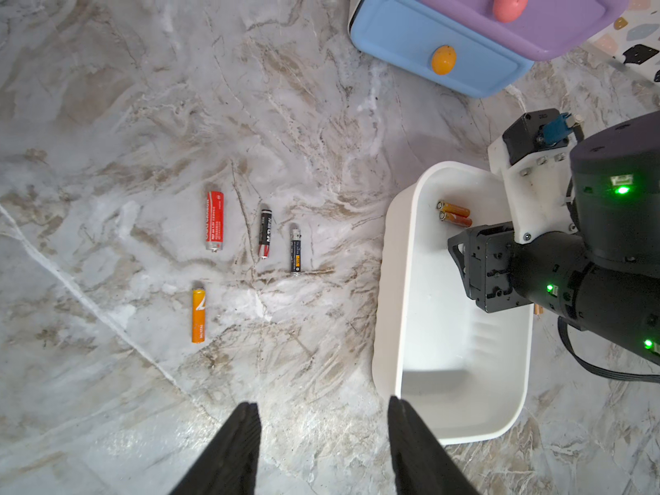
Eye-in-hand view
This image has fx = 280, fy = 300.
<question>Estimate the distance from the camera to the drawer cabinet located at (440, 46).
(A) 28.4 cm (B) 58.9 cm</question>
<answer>A</answer>
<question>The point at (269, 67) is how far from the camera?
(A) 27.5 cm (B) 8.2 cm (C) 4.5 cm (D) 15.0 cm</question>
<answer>A</answer>
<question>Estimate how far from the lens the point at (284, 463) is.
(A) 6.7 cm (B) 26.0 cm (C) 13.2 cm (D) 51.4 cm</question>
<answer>B</answer>
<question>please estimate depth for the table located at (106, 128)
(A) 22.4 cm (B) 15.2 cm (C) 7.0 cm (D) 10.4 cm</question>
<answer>A</answer>
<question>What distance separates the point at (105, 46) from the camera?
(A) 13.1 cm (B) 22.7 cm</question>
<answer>B</answer>
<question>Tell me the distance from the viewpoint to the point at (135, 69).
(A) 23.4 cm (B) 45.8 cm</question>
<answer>A</answer>
